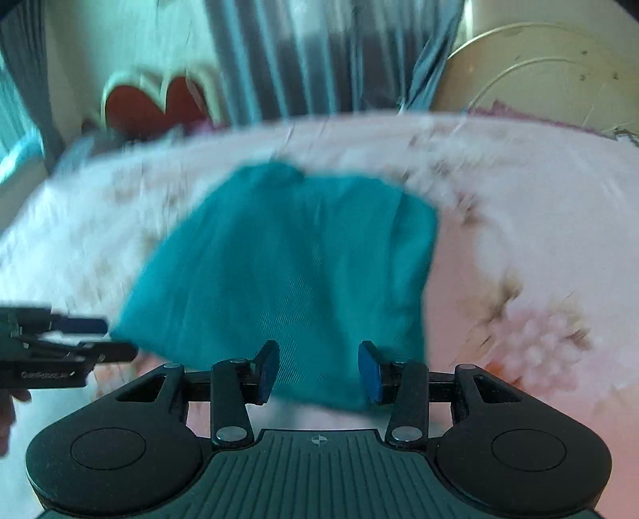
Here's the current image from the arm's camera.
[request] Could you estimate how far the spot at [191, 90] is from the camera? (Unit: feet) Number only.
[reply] 4.7
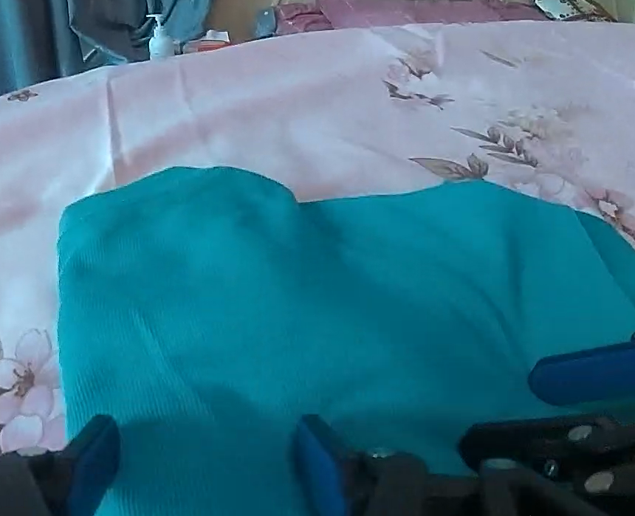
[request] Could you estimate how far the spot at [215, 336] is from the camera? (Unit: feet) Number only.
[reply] 0.6
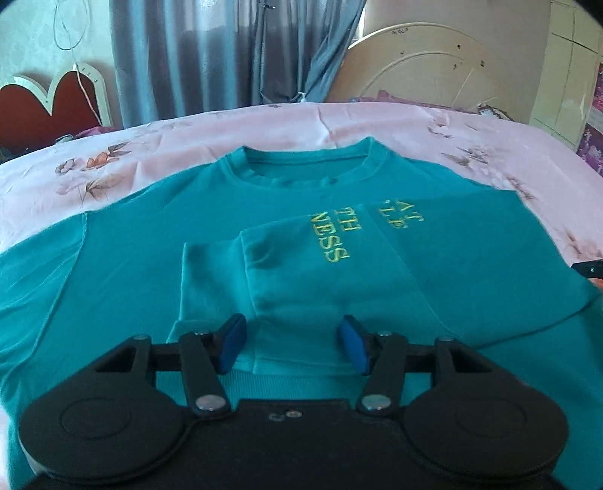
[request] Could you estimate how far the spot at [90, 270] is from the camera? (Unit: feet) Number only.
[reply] 0.6
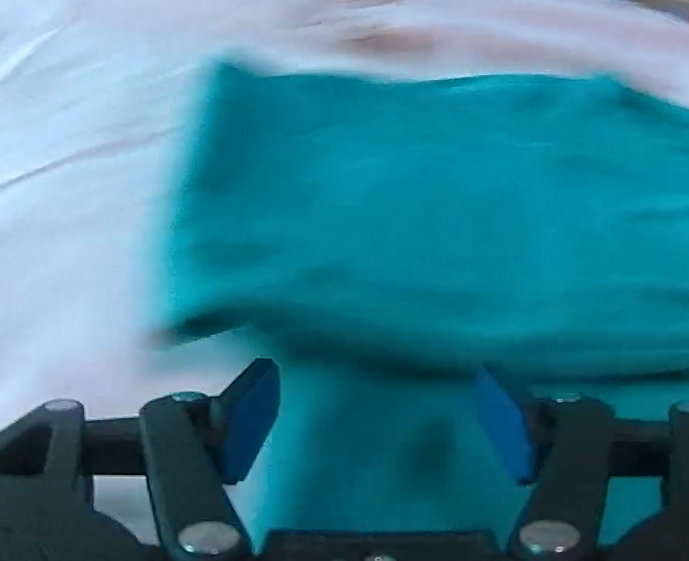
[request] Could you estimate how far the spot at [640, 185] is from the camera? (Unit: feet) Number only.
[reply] 1.0
